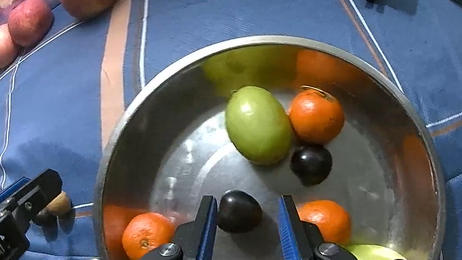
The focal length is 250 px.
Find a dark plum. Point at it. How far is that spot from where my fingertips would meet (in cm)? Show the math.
Where the fingertips would meet: at (246, 207), depth ~ 12.9 cm
Dark plum: at (238, 216), depth ~ 14.5 cm
Forward = object depth - fingertip depth = 14.5 - 12.9 = 1.6 cm
Right of the fingertips ~ -0.5 cm
Down from the fingertips ~ 1.0 cm
Total distance = sqrt(forward**2 + right**2 + down**2) = sqrt(1.6**2 + (-0.5)**2 + 1.0**2) = 2.0 cm
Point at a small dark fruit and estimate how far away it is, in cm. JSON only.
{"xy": [43, 218], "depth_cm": 16.9}
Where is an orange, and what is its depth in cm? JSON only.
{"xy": [145, 235], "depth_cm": 13.8}
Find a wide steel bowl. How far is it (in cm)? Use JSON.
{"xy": [435, 169], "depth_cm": 12.6}
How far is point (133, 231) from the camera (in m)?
0.140
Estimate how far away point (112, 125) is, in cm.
19.2
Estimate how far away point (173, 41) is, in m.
0.205
